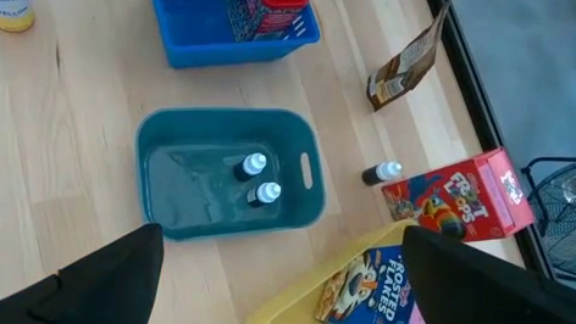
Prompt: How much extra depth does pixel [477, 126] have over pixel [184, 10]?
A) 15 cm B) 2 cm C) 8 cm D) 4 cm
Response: A) 15 cm

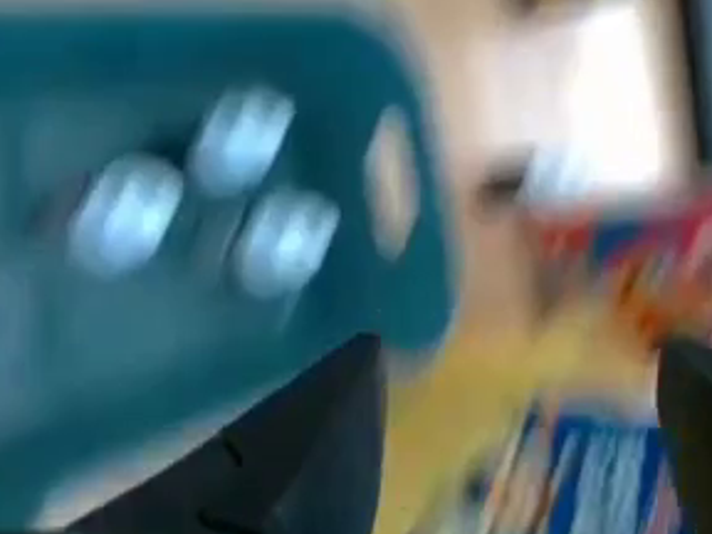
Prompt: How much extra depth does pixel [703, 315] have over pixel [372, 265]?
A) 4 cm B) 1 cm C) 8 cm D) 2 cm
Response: A) 4 cm

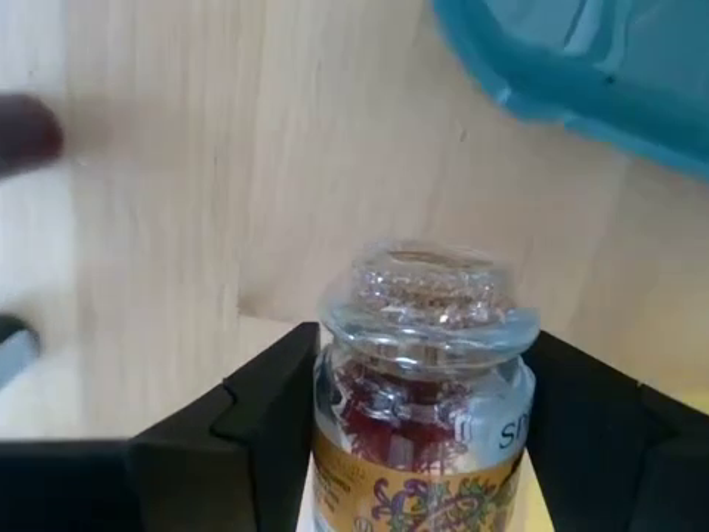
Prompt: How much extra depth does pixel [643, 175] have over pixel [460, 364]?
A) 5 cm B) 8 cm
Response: A) 5 cm

